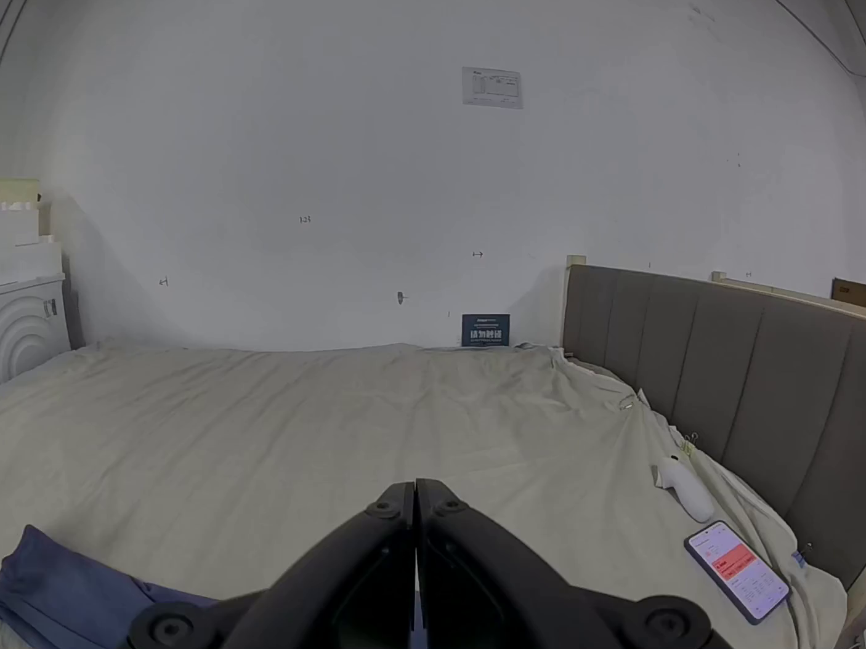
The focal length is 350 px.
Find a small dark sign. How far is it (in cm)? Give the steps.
Location: (480, 330)
Endpoints: (462, 330), (509, 330)
Span in the image = 509 - 462 = 47 px
Real span ≈ 17.5 cm
Distance from the camera = focal length * real span / span in the image = 350 * 17.5 / 47 = 130.3 cm
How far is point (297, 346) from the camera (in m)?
1.25
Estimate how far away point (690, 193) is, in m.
1.15
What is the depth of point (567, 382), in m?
0.82
